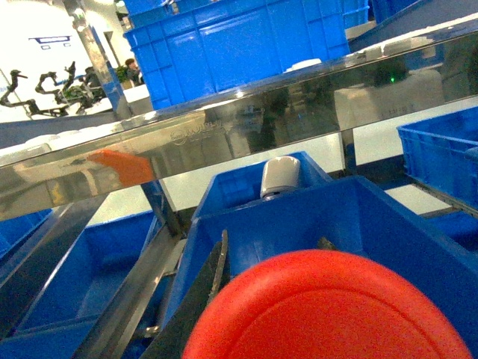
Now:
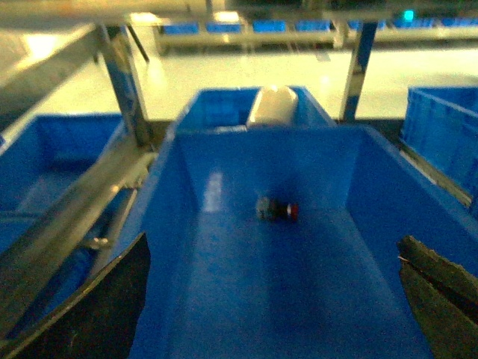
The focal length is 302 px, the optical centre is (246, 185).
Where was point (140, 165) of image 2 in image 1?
[177, 252]
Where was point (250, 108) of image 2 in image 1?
[261, 180]
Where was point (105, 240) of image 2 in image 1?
[156, 327]
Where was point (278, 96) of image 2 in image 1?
[281, 165]
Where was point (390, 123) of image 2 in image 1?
[392, 160]
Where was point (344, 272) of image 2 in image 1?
hidden
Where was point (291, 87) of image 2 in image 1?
[292, 155]
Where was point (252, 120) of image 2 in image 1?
[264, 190]
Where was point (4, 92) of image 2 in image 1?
[65, 218]
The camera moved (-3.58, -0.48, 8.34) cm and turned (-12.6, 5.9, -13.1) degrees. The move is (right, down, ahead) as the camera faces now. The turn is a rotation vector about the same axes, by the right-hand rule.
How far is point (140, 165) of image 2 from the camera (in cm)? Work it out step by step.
In image 1: (177, 252)
Lens distortion: small
With the camera's turn undone = (177, 252) rotated by (12.6, -5.9, 13.1) degrees = (139, 165)
Parallax in x = 139 − 140 = -1 px, too small to triangulate
Depth by eye ≈ 91.3 cm
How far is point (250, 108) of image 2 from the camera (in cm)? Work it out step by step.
In image 1: (261, 180)
Lens distortion: small
With the camera's turn undone = (261, 180) rotated by (12.6, -5.9, 13.1) degrees = (239, 113)
Parallax in x = 239 − 250 = -11 px
Pixels from centre = 239 − 246 = -7 px
Depth = (focal length × move right − pixels from centre × move ahead) ÷ parallax = (302 × (-3.58) − (-7) × 8.34) ÷ (-11) = (-1081.16 − (-58.38)) ÷ (-11) = -1022.78 ÷ (-11) = 93.0 cm
